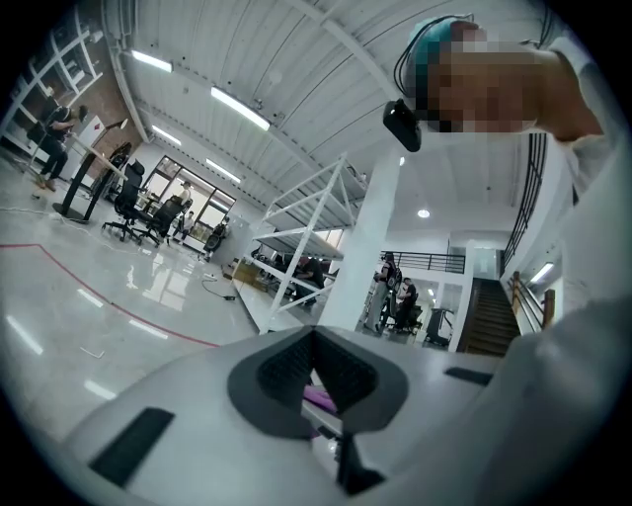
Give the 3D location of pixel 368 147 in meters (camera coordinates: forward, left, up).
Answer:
(2.021, -0.866, 1.684)

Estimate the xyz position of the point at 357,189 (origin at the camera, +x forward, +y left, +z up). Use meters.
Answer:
(1.671, -0.519, 0.763)

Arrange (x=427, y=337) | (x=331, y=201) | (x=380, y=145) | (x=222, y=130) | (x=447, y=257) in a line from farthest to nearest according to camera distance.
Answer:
(x=447, y=257) > (x=427, y=337) > (x=222, y=130) > (x=380, y=145) > (x=331, y=201)

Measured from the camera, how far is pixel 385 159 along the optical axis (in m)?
1.571

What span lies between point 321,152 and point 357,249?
7.329 feet

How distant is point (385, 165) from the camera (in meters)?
1.525

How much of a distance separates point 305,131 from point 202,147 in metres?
3.236

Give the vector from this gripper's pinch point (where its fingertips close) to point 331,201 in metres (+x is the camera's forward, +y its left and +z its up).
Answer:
(1.316, -0.156, 0.566)

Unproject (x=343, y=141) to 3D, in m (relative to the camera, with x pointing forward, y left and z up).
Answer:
(2.103, -0.469, 1.831)

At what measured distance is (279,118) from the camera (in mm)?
2001

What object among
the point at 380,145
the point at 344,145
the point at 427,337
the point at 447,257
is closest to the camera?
the point at 380,145

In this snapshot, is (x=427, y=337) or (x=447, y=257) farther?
(x=447, y=257)

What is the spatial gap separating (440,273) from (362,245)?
6.511 meters

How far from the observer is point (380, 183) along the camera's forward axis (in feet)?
4.782

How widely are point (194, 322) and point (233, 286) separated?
1.978 meters

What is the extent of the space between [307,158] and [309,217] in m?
1.538

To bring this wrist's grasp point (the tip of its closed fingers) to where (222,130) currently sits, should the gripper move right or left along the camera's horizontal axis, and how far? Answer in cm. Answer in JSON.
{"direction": "left", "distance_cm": 213.9}

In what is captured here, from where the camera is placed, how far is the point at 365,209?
1.438m

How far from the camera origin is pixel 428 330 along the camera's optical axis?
3498mm

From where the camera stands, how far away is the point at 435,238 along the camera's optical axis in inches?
232.80

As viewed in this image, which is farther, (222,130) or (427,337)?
(427,337)

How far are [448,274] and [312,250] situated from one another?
664.5cm

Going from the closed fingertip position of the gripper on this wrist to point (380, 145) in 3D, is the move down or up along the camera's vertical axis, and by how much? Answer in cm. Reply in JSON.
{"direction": "up", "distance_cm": 161.3}

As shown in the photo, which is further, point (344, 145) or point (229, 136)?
point (229, 136)

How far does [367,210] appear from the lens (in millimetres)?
1415

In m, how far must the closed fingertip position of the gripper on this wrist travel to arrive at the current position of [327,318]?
1.168

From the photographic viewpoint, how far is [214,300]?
1.452m
